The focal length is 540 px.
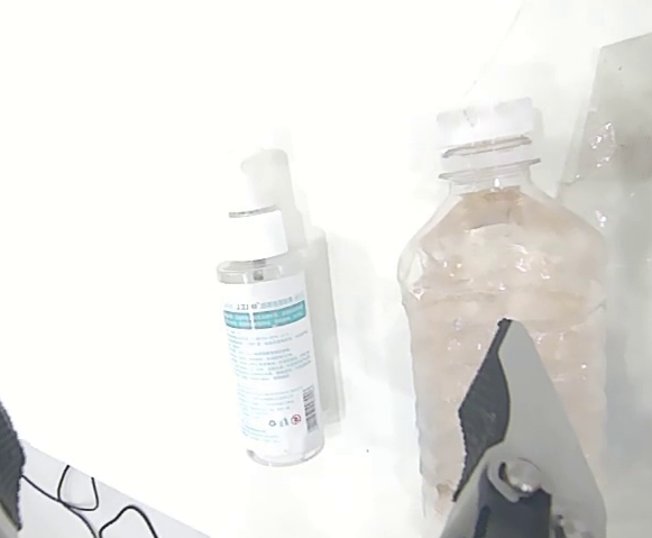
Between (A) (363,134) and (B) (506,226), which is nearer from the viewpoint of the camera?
(B) (506,226)

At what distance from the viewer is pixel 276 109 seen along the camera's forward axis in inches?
9.46

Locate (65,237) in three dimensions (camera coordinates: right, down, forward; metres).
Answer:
(-0.147, -0.019, 0.287)

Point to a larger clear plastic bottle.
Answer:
(504, 264)

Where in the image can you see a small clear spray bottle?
(267, 330)

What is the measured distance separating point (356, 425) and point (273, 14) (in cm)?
19.1

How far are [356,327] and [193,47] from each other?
0.487ft

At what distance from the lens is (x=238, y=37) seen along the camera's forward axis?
23.7 cm

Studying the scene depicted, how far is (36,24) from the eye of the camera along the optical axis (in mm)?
260

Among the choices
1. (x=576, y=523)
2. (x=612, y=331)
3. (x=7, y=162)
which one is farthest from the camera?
(x=7, y=162)

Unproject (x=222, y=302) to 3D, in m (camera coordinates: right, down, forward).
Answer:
(-0.045, 0.015, 0.233)

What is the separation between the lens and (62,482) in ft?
3.882

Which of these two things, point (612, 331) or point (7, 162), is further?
point (7, 162)

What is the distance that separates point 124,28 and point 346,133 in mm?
120

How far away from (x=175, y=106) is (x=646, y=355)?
22.5 centimetres

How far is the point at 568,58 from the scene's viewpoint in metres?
0.208

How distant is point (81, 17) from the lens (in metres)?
0.253

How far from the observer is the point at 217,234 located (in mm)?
263

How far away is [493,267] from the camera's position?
186 mm
